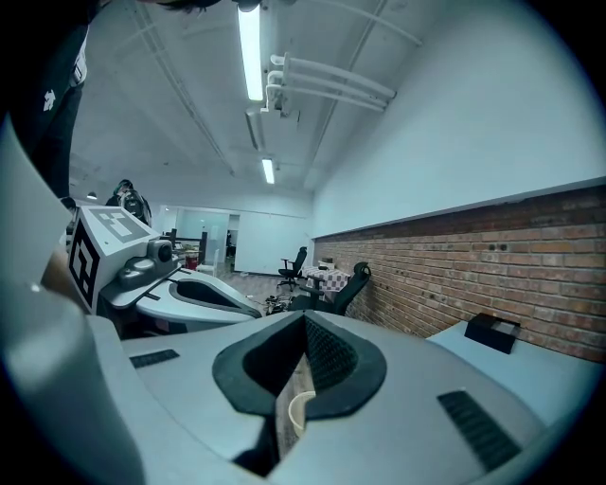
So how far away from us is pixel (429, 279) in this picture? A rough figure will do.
about 33in
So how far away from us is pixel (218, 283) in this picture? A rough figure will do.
about 6in
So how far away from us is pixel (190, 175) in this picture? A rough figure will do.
about 157in
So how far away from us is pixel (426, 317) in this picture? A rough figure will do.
about 31in
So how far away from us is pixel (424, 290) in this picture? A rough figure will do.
about 34in
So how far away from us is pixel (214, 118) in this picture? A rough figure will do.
about 74in
